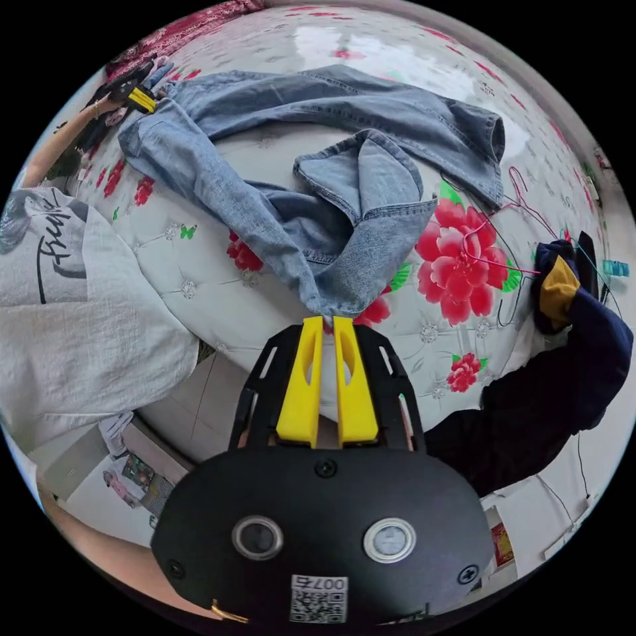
Is point [212, 197] nearer the camera than point [269, 399], or is it the reverse? Reply in plain English.
Looks like point [269, 399].
I'm checking: point [238, 282] further than 10 centimeters from the camera?
yes
What is the depth value of point [424, 248]? Reply in plain English.
I'd estimate 21.7 centimeters.
